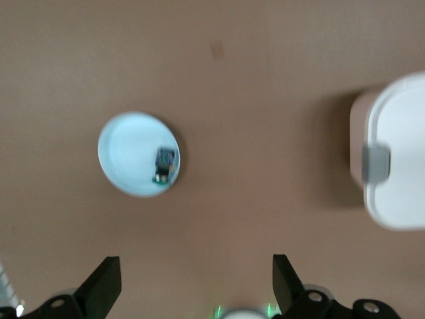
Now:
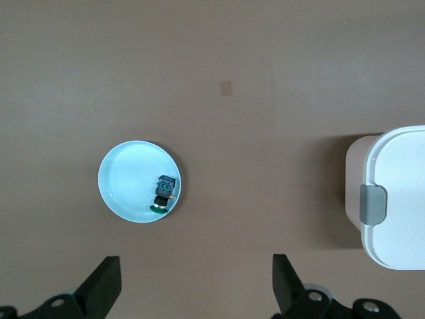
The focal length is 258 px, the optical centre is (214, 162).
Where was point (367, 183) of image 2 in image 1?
[369, 143]
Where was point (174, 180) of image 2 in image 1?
[172, 151]
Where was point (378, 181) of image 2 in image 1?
[380, 140]
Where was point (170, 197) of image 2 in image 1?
[170, 169]
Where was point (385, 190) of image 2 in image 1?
[388, 149]
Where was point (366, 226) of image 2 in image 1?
[368, 188]
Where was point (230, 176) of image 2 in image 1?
[229, 143]
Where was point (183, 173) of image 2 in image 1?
[181, 143]
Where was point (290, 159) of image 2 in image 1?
[290, 121]
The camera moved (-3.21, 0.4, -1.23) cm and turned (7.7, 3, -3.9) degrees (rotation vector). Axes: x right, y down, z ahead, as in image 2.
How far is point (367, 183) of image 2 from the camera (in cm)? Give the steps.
Match in image 1: (369, 143)
Lens distortion: small
Without the rotation = (369, 143) rotated by (-7.7, -3, 3.9) degrees = (351, 188)
Shift in x = 351 − 367 = -16 px
Pixels from centre = 351 − 214 = 137 px
Depth = (focal length × move right − pixels from centre × move ahead) / shift = (258 × (-3.21) − 137 × (-1.23)) / (-16) = (-828.18 − (-168.51)) / (-16) = -659.67 / (-16) = 41.2 cm
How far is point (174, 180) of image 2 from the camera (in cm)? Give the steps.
Match in image 1: (172, 151)
Lens distortion: small
Without the rotation = (172, 151) rotated by (-7.7, -3, 3.9) degrees = (158, 182)
Shift in x = 158 − 174 = -16 px
Pixels from centre = 158 − 214 = -56 px
Depth = (focal length × move right − pixels from centre × move ahead) / shift = (258 × (-3.21) − (-56) × (-1.23)) / (-16) = (-828.18 − 68.88) / (-16) = -897.06 / (-16) = 56.1 cm
